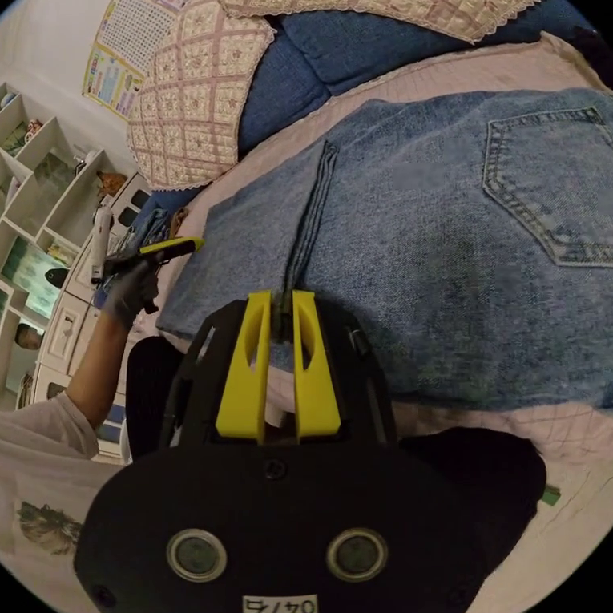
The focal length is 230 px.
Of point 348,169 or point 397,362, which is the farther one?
point 348,169

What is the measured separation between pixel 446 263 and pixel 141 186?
2.712 metres

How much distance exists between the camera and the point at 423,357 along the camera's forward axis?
186 mm

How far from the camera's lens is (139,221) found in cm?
142.3

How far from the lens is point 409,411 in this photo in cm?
19.7

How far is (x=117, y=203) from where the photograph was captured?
159.5 cm

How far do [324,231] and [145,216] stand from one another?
179.9 centimetres

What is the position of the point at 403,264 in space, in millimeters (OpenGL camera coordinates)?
(105, 44, -231)

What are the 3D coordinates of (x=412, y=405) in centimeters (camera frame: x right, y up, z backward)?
(10.3, -9.5, -19.4)

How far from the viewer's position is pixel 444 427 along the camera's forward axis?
0.176 meters

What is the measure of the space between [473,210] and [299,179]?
0.333m

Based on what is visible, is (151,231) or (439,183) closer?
(439,183)

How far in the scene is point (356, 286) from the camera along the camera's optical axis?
261mm

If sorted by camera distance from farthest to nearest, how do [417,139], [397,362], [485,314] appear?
[417,139]
[397,362]
[485,314]

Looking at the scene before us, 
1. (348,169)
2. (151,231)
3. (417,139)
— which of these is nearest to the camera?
(417,139)

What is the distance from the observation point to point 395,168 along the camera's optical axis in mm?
281

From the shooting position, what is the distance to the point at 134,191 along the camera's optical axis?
5.616 ft

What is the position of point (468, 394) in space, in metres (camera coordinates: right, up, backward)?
(0.132, -0.071, -0.150)

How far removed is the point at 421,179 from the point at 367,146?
163 millimetres

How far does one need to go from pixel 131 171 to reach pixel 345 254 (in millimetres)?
2715

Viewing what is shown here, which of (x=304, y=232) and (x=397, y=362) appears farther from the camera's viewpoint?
(x=304, y=232)

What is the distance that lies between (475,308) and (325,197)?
0.949 ft

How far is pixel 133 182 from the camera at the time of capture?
1686mm
